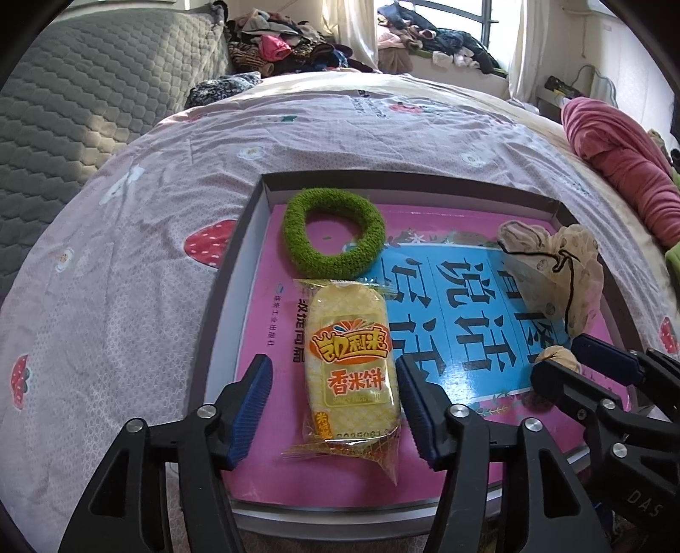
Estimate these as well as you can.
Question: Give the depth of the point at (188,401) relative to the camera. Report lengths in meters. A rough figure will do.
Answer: roughly 0.09 meters

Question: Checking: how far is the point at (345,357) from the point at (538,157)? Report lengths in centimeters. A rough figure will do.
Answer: roughly 50 centimeters

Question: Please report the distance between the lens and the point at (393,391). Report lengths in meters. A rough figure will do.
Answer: roughly 0.10 meters

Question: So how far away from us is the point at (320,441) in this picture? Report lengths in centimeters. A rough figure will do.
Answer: roughly 9 centimeters

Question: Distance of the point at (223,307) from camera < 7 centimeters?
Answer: no

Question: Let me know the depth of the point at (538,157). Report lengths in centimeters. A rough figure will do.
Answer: roughly 32 centimeters

